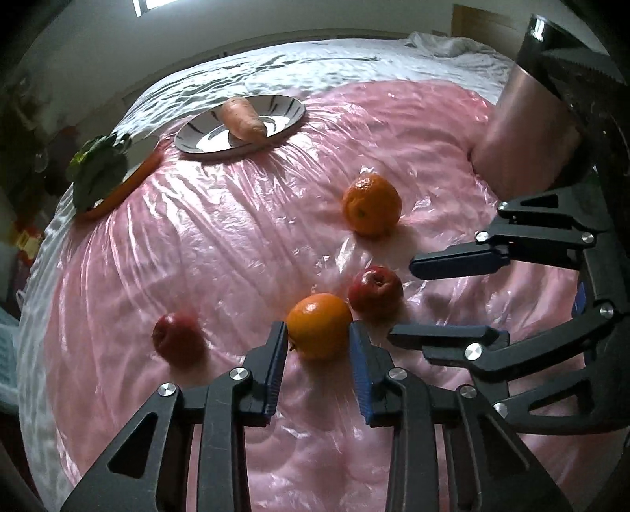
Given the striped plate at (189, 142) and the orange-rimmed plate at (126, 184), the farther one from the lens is the striped plate.
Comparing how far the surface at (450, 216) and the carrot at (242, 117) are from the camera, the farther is the carrot at (242, 117).
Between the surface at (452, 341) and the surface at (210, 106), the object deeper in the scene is the surface at (210, 106).
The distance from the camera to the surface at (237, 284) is 15.3 centimeters.
